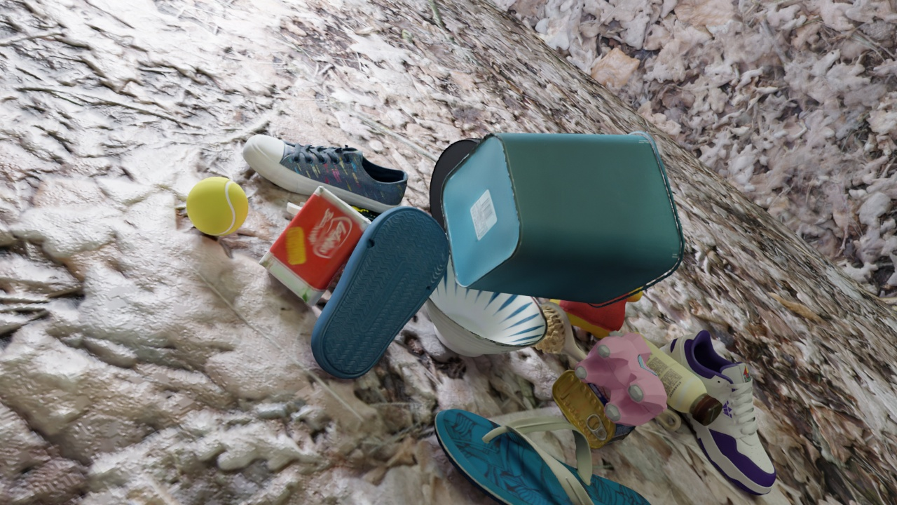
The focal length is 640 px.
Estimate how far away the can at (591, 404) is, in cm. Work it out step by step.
Opposite edges: (560, 374), (620, 439)
Real size across the line of sight ≈ 11.2 cm
Size in the image = √((620 - 560)² + (439 - 374)²) = 88 px
Distance = focal length · real size / size in the image = 640 · 11.2 / 88 = 81.5 cm
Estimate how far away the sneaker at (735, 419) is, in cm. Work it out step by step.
Opposite edges: (695, 333), (756, 494)
Real size across the line of sight ≈ 24.9 cm
Size in the image = √((756 - 695)² + (494 - 333)²) = 172 px
Distance = focal length · real size / size in the image = 640 · 24.9 / 172 = 92.7 cm
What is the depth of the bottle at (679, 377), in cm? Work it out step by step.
Opposite edges: (630, 334), (713, 421)
Real size across the line of sight ≈ 17.3 cm
Size in the image = √((713 - 630)² + (421 - 334)²) = 120 px
Distance = focal length · real size / size in the image = 640 · 17.3 / 120 = 92.3 cm
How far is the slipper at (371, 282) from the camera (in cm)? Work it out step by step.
Opposite edges: (427, 214), (331, 375)
Real size across the line of sight ≈ 20.3 cm
Size in the image = √((427 - 331)² + (375 - 214)²) = 187 px
Distance = focal length · real size / size in the image = 640 · 20.3 / 187 = 69.5 cm
